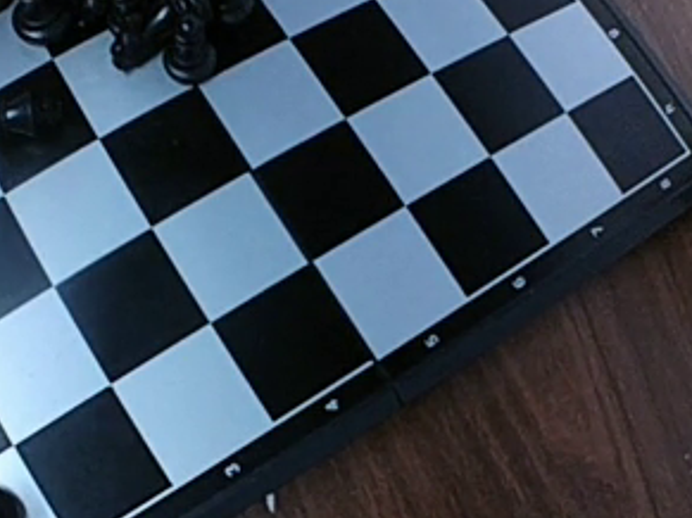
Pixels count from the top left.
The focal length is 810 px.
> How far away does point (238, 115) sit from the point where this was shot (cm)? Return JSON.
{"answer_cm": 23.1}
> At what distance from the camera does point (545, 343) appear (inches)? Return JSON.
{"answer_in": 9.6}
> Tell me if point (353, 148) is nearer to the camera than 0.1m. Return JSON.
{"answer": false}
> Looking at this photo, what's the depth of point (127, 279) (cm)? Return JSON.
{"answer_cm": 21.4}
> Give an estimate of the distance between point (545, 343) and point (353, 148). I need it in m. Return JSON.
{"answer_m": 0.083}
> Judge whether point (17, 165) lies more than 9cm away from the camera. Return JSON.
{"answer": true}
